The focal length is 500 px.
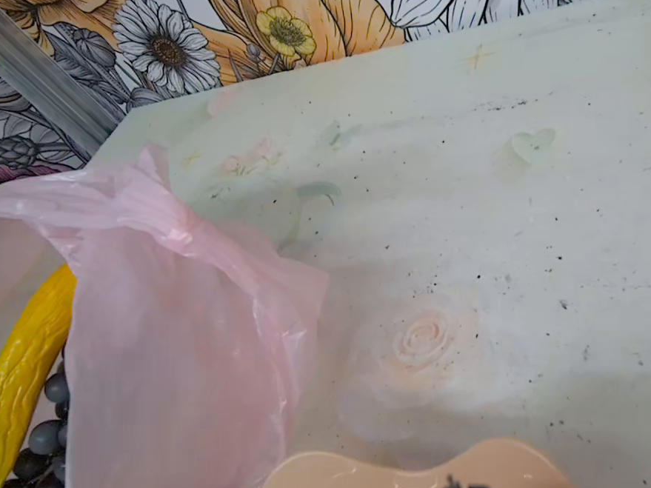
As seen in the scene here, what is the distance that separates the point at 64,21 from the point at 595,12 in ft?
1.971

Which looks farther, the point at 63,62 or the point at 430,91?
the point at 63,62

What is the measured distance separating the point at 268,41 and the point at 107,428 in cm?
46.7

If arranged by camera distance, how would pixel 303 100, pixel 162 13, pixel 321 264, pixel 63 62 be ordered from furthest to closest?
pixel 63 62
pixel 162 13
pixel 303 100
pixel 321 264

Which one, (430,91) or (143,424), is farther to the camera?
(430,91)

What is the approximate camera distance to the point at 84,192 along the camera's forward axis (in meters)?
0.257

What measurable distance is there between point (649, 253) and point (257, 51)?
0.491m

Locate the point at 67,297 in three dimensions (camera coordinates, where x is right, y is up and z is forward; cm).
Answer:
(-14.9, -2.9, 36.3)

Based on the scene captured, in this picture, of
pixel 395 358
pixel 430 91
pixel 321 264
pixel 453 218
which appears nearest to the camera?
pixel 395 358

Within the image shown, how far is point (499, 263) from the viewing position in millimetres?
293

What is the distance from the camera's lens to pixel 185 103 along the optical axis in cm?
68.9

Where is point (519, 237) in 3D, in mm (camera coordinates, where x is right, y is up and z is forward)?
(122, 3, 295)

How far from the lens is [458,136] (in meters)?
0.383

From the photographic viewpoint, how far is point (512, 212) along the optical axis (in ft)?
1.012

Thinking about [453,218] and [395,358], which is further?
[453,218]

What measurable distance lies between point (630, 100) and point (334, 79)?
313 mm

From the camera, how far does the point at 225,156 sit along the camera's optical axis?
0.556 metres

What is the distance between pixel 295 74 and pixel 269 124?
76 millimetres

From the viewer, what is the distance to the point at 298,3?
537 millimetres

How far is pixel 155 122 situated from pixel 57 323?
0.383 meters

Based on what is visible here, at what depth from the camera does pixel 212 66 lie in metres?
0.649

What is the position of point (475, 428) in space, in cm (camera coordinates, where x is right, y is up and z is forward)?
(7.7, -8.8, 24.7)

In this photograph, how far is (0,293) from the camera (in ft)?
1.189
